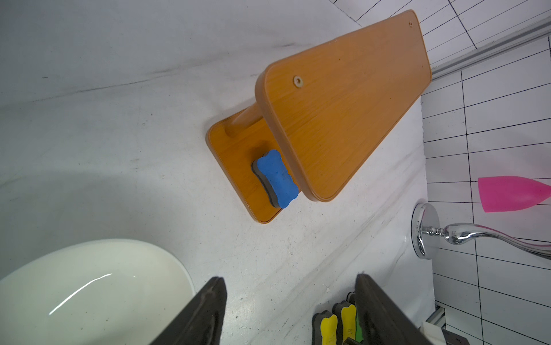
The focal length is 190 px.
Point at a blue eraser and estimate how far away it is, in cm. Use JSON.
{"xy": [268, 167], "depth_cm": 24.5}
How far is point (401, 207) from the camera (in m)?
0.510
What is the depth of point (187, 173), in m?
0.218
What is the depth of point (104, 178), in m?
0.177
